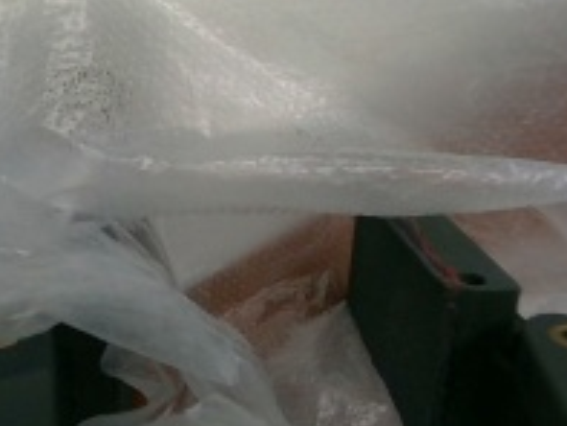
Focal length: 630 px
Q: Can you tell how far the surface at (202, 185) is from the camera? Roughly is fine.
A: 12 cm
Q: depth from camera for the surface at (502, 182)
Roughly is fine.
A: 14 cm
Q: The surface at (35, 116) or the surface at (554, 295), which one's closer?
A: The surface at (35, 116)
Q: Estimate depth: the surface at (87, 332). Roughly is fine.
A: 8 cm
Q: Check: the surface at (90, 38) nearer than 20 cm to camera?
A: Yes
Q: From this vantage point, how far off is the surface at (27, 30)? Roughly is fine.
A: 14 cm
